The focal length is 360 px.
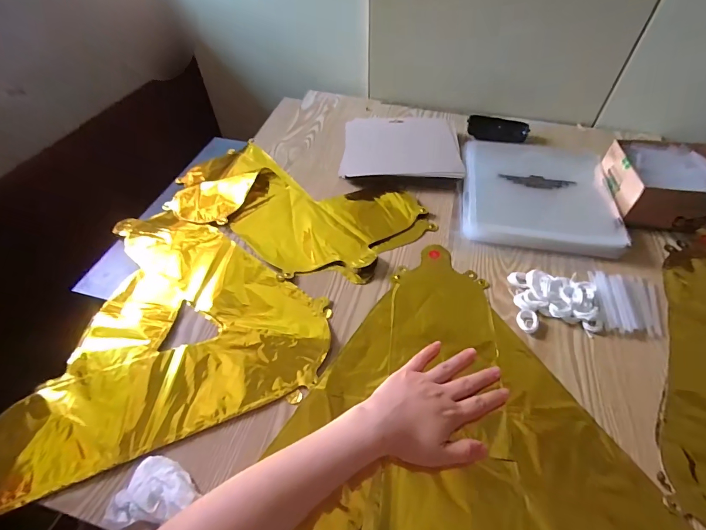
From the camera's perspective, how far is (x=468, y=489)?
32.8cm

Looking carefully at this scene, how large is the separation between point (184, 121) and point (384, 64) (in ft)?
2.648

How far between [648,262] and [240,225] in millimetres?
591

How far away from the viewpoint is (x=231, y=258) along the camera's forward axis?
512 mm

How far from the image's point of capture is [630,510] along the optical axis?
320mm

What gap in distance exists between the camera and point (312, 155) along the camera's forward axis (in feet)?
2.193

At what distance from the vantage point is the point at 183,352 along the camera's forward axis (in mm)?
420

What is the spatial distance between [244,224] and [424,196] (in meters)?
0.293

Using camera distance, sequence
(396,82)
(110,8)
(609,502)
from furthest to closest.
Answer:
1. (110,8)
2. (396,82)
3. (609,502)

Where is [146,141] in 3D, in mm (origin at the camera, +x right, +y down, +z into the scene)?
(-639, -382, 1106)

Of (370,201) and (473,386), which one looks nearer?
(473,386)

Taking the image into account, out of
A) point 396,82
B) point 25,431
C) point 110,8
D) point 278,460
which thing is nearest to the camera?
point 278,460

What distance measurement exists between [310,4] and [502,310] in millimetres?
1014

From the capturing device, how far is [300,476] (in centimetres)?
28.3

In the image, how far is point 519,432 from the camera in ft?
1.177

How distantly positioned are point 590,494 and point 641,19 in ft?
2.353

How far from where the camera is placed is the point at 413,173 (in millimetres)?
629

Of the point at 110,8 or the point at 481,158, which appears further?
the point at 110,8

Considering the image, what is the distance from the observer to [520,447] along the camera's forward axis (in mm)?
350

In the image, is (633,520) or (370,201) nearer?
(633,520)

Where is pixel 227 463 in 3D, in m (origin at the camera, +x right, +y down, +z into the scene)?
(-0.121, 0.192, 0.347)

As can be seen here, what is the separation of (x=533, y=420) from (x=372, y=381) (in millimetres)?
168

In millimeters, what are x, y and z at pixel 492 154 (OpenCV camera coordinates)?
(236, -188, 608)
